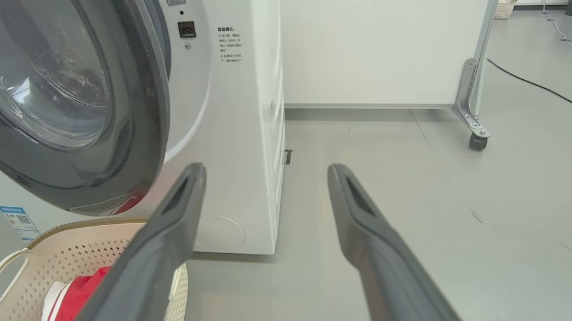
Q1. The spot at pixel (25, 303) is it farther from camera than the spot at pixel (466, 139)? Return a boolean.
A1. False

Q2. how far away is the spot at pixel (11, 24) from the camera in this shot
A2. 418 mm.

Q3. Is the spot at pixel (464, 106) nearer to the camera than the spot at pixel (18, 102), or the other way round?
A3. The spot at pixel (18, 102).

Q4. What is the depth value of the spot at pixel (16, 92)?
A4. 462 mm.

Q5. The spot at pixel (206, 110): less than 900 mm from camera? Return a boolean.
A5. True

